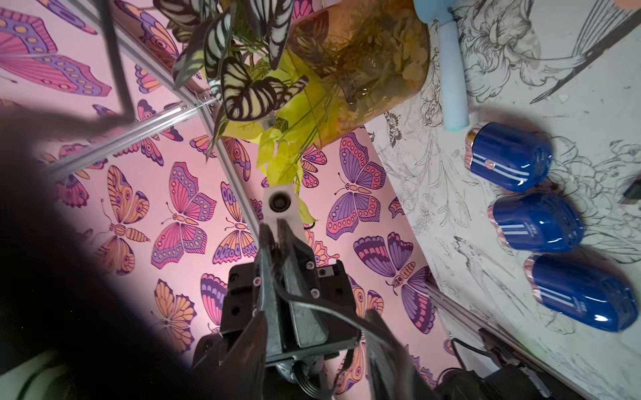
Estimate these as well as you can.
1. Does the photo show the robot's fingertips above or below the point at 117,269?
below
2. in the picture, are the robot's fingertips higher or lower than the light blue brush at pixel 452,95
lower
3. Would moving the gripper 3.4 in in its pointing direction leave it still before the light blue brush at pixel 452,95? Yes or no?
yes
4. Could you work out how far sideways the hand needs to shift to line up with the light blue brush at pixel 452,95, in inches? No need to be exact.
6 in to the right
